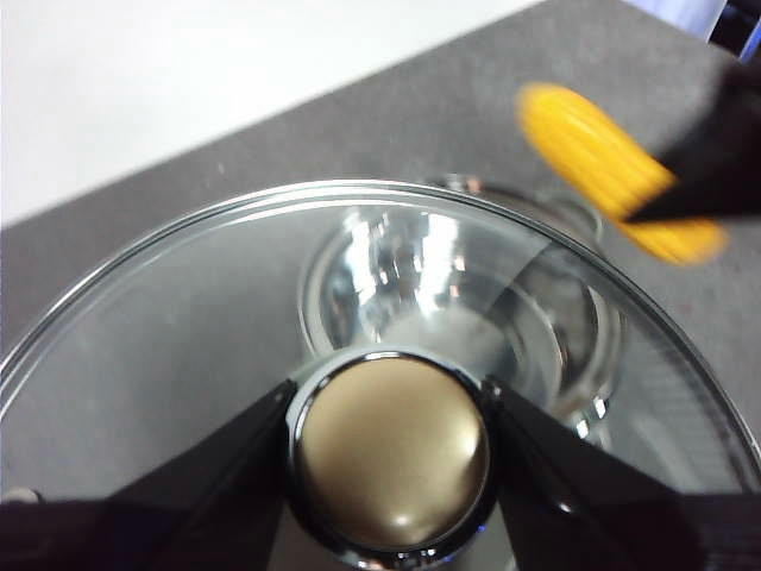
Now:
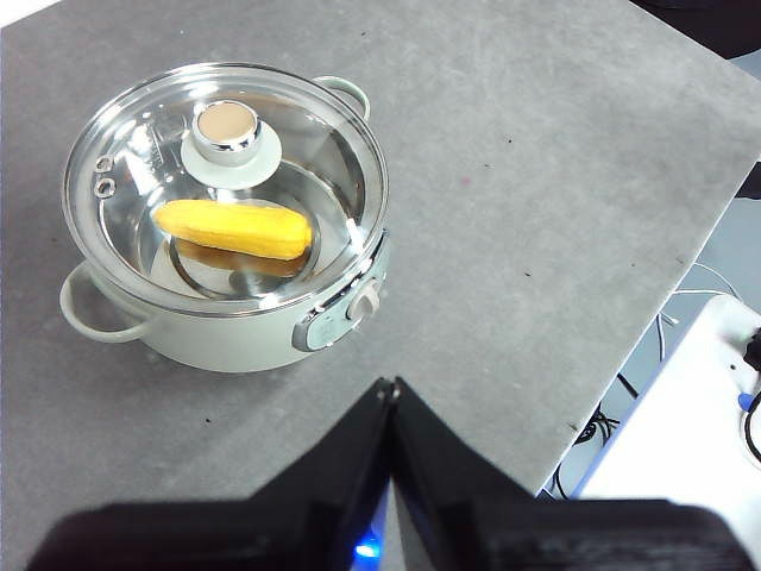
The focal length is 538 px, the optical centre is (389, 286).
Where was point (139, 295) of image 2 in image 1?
hidden
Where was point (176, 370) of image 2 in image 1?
hidden
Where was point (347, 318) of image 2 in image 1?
hidden
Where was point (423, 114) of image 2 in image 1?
hidden
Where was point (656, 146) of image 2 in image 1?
out of view
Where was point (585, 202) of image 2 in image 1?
out of view
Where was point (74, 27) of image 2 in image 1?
[298, 134]
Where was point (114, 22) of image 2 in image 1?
[333, 130]
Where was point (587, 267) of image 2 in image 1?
out of view
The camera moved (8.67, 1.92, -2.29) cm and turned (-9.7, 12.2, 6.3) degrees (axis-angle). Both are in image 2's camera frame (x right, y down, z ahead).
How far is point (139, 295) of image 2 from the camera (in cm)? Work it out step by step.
Same point in image 1: hidden, so can't triangulate
Depth by eye ≈ 36.8 cm
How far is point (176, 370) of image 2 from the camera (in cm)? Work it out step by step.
Same point in image 1: hidden, so can't triangulate
Depth by eye ≈ 48.3 cm
